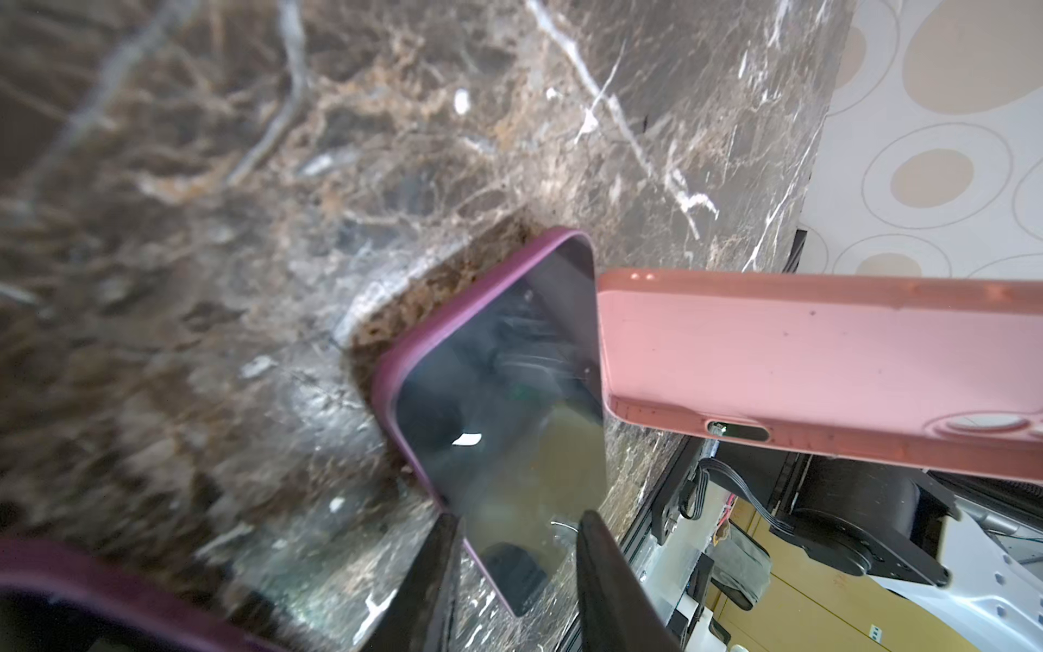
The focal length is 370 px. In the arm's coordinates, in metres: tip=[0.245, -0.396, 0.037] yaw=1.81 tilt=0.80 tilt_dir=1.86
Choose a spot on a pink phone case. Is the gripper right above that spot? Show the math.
Pink phone case: at (414, 345)
Where the gripper would land: (475, 501)
Error right in the image ~ -0.012 m
Error up in the image ~ 0.050 m
Image right, in the arm's axes = (cos(yaw), sin(yaw)) = (cos(1.81), sin(1.81)) = (-0.237, 0.972)
Image up, in the arm's axes = (-sin(yaw), cos(yaw)) = (-0.972, -0.237)
Move = error right * image right + error up * image up = -0.012 * (-0.237, 0.972) + 0.050 * (-0.972, -0.237) = (-0.046, -0.024) m
Target = tip + move = (0.245, -0.396) + (-0.046, -0.024) = (0.199, -0.420) m
Length of the move = sqrt((-0.046)**2 + (-0.024)**2) = 0.052 m
Lined up (within 0.02 m)? 0.052 >= 0.02, so no
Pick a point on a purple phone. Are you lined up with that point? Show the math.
Purple phone: at (487, 383)
Where the gripper would land: (475, 501)
Error right in the image ~ 0.004 m
Error up in the image ~ 0.035 m
Image right, in the arm's axes = (cos(yaw), sin(yaw)) = (cos(1.81), sin(1.81)) = (-0.237, 0.972)
Image up, in the arm's axes = (-sin(yaw), cos(yaw)) = (-0.972, -0.237)
Move = error right * image right + error up * image up = 0.004 * (-0.237, 0.972) + 0.035 * (-0.972, -0.237) = (-0.035, -0.004) m
Target = tip + move = (0.245, -0.396) + (-0.035, -0.004) = (0.210, -0.400) m
Length of the move = sqrt((-0.035)**2 + (-0.004)**2) = 0.035 m
Lined up (within 0.02 m)? 0.035 >= 0.02, so no
